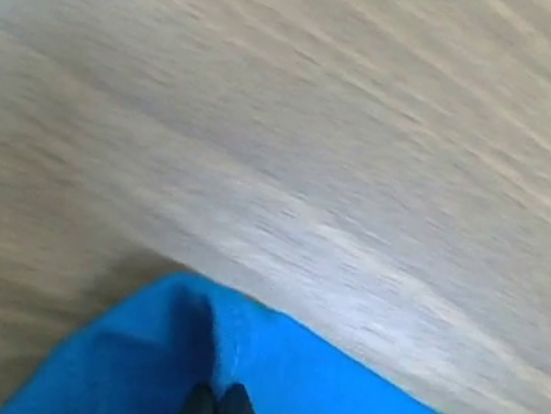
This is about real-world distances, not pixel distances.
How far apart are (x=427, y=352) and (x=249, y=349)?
48 mm

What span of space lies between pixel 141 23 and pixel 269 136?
34 millimetres

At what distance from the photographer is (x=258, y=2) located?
156 millimetres

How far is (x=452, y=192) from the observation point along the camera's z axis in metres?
0.18

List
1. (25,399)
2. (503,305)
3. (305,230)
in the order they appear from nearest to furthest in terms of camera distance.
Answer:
(25,399) < (305,230) < (503,305)

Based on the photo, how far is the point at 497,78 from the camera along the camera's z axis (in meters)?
0.18

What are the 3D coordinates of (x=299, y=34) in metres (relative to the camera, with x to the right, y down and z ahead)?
(0.005, -0.035, 0.160)

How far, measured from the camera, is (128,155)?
0.15 m

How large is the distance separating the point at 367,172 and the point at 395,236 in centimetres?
1.7

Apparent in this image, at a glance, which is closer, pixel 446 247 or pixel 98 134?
pixel 98 134

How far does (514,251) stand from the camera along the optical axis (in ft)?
0.61

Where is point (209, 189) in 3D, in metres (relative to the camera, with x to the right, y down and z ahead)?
(-0.014, -0.003, 0.155)

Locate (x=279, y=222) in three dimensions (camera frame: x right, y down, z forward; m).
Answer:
(0.001, 0.004, 0.162)

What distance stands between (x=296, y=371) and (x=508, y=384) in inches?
2.47

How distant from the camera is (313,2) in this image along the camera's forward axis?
6.31 inches

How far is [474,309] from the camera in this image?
7.24 inches

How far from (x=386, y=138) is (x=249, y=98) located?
3.4 centimetres

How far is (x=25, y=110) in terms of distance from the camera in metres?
0.14

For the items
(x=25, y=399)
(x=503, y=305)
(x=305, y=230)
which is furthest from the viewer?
(x=503, y=305)

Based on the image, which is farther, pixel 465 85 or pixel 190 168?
pixel 465 85

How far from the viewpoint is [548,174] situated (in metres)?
0.19

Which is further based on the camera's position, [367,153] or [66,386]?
[367,153]
